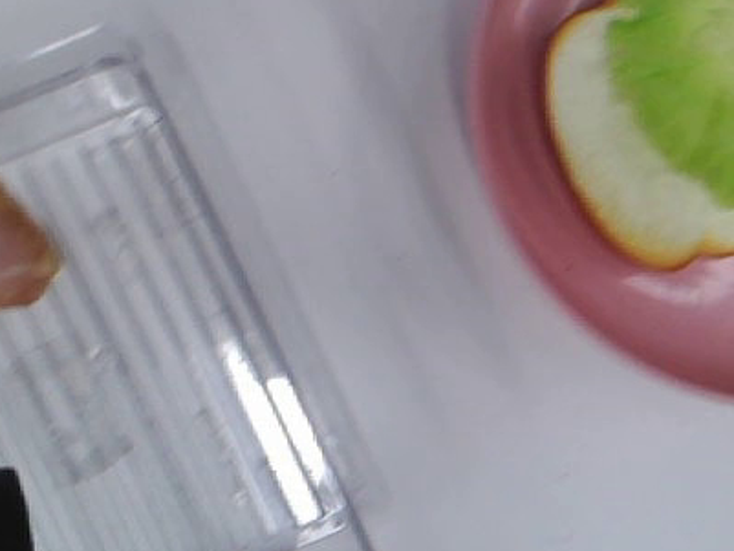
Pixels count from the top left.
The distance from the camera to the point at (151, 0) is 33.4 cm.
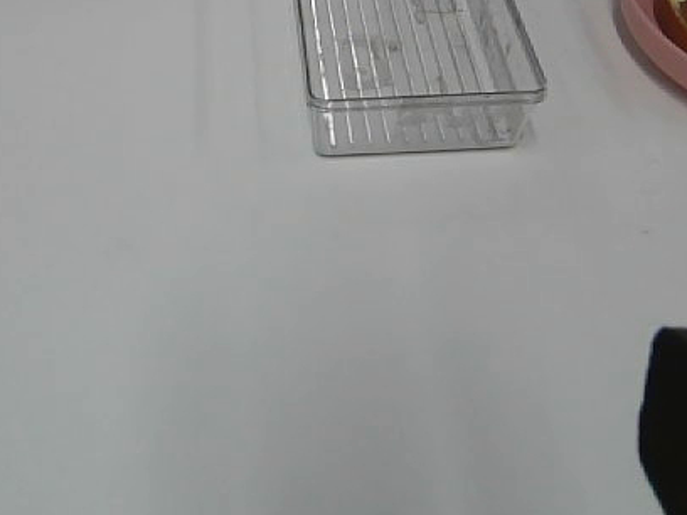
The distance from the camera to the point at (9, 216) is 44.2 cm.
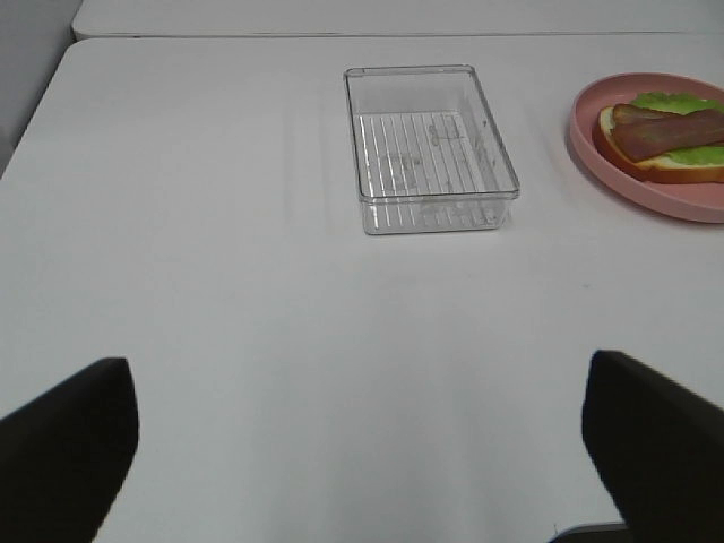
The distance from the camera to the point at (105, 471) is 10.7 cm.
